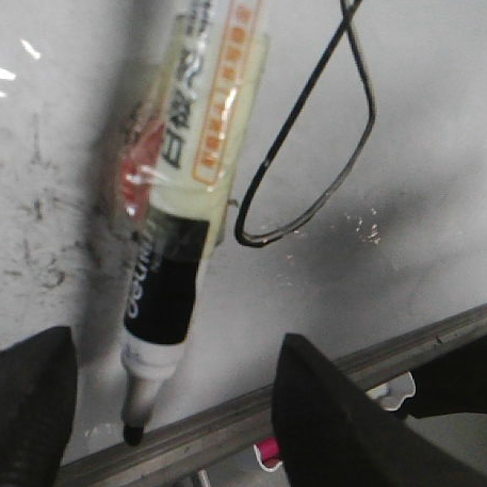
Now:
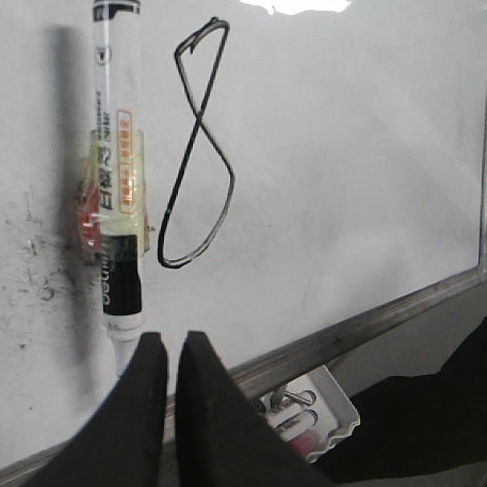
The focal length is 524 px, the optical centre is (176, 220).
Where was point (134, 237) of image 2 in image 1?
[206, 224]
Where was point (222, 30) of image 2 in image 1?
out of view
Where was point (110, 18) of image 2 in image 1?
out of view
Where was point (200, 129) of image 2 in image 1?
[345, 37]
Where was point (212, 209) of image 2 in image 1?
[330, 165]
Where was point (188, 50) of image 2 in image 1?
out of view
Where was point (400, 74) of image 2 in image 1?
out of view
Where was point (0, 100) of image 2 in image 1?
out of view
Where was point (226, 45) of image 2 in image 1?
out of view
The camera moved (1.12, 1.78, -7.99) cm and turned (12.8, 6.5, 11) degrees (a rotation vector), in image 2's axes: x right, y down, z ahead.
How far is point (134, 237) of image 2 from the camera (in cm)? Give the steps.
Same point in image 1: (206, 224)
Lens distortion: small
Corrected for the turn = (206, 224) rotated by (-12.8, -6.5, -11) degrees = (158, 342)
Disparity in y = 342 - 237 = 105 px
Pixels from centre = 342 - 220 = 122 px
Depth = (focal length · move down - pixels from centre · move ahead) / disparity = (524 · 1.78 - 122 · (-7.99)) / 105 = (932.72 - (-974.78)) / 105 = 1907.5 / 105 = 18.2 cm
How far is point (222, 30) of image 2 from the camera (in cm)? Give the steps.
Same point in image 1: out of view, so can't triangulate
Estimated depth ≈ 24.0 cm
